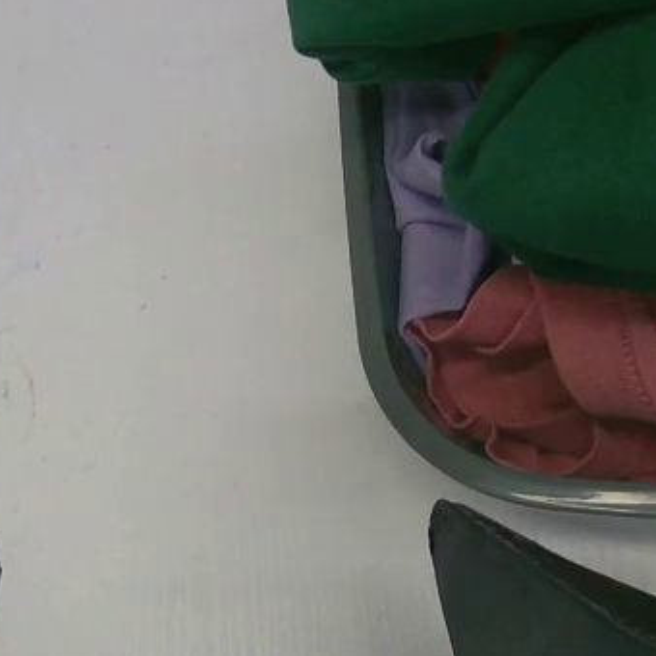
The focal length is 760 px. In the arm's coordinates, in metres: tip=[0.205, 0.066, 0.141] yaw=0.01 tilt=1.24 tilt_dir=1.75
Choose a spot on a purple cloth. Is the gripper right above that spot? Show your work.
Purple cloth: pixel (425, 112)
Where the gripper would land: (394, 588)
Offset right in the picture ≈ 0.037 m
Offset up in the picture ≈ 0.145 m
Picture right, in the arm's axes = (cos(yaw), sin(yaw)) = (cos(0.01), sin(0.01)) = (1.000, 0.010)
Picture up, in the arm's axes = (-sin(yaw), cos(yaw)) = (-0.010, 1.000)
Move = offset right * picture right + offset up * picture up = 0.037 * (1.000, 0.010) + 0.145 * (-0.010, 1.000) = (0.036, 0.145) m
New position = tip + move = (0.205, 0.066) + (0.036, 0.145) = (0.241, 0.211) m
Distance to move = sqrt(0.036^2 + 0.145^2) = 0.149 m
Lined up (within 0.02 m)? 0.149 >= 0.02, so no
